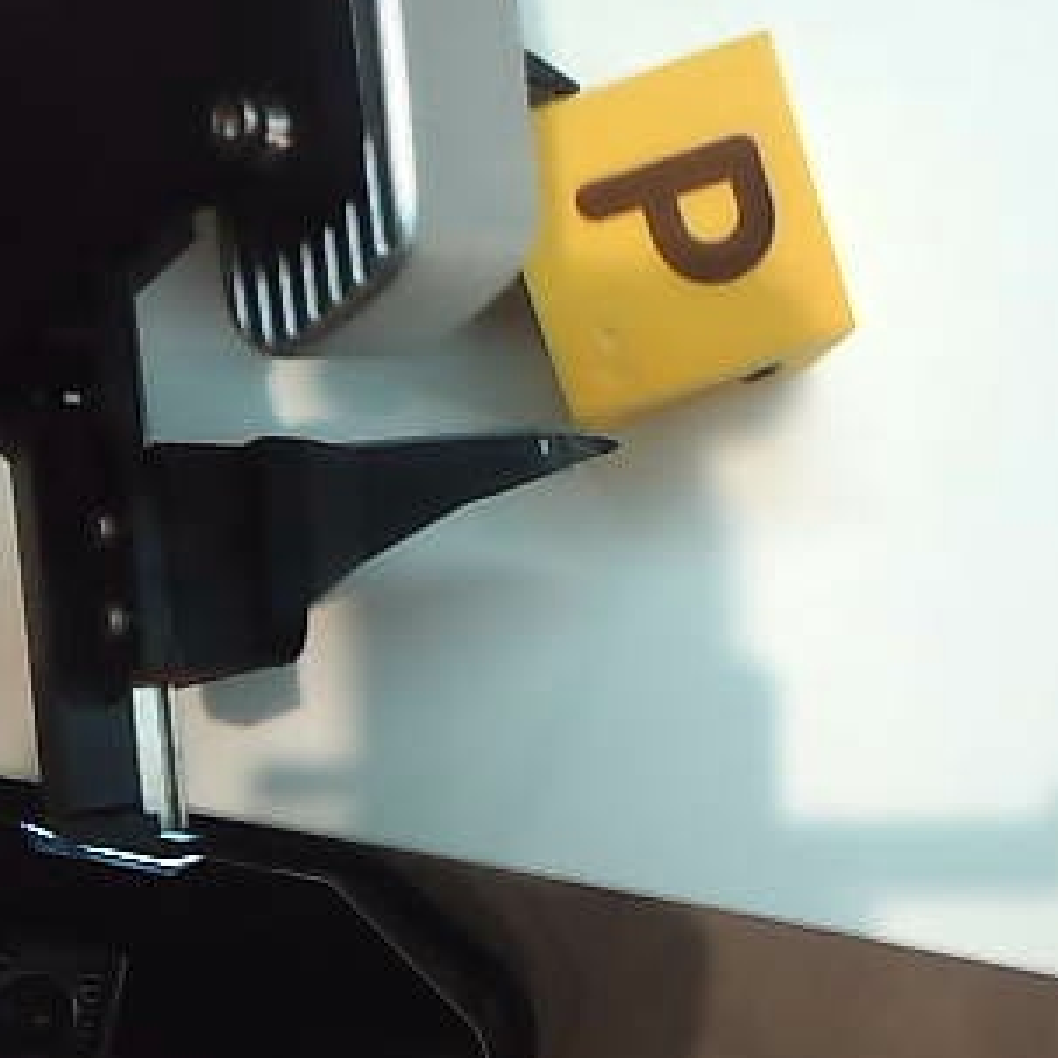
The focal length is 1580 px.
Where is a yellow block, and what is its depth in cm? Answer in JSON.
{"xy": [682, 277], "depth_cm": 26.4}
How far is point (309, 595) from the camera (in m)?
0.219
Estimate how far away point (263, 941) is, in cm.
97.1
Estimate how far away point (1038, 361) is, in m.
0.316
